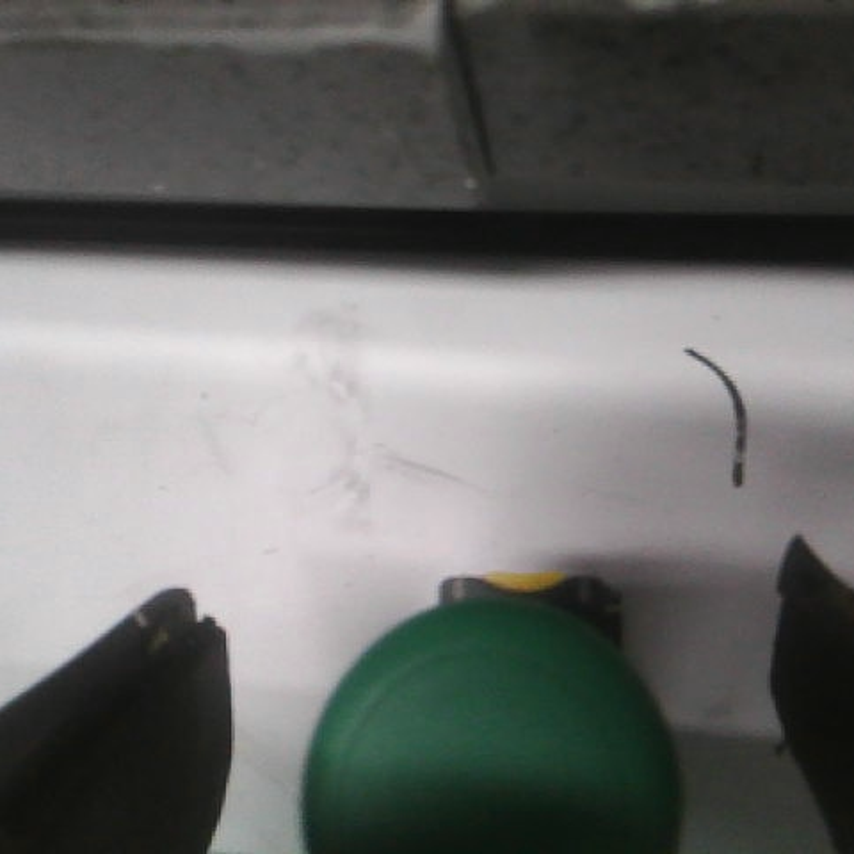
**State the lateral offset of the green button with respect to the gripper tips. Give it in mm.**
The left-right offset of the green button with respect to the end effector is 1 millimetre left.

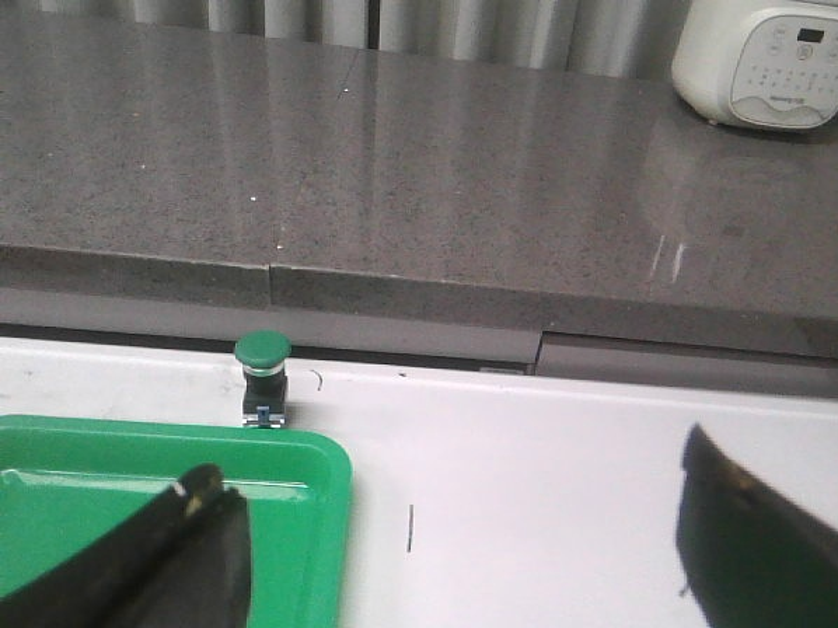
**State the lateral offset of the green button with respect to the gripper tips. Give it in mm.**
The left-right offset of the green button with respect to the end effector is 133 millimetres left.

